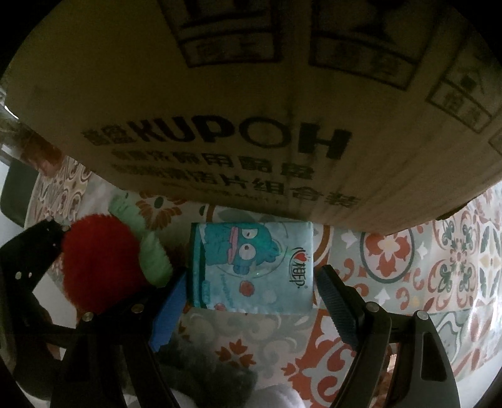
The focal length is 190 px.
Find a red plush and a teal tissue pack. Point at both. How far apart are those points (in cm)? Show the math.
Red plush: at (102, 271), depth ≈ 7.9 cm
Teal tissue pack: at (246, 266), depth ≈ 10.0 cm
Offset in the image plane ≈ 8.0 cm
Depth offset = 10.0 − 7.9 = 2.1 cm
Total distance = √(offset in the image plane² + depth offset²) = √(8.0² + 2.1²) = 8.3 cm
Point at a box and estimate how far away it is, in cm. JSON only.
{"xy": [358, 114], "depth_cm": 2.9}
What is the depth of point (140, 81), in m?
0.030
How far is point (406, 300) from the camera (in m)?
0.100
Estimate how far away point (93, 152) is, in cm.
7.3
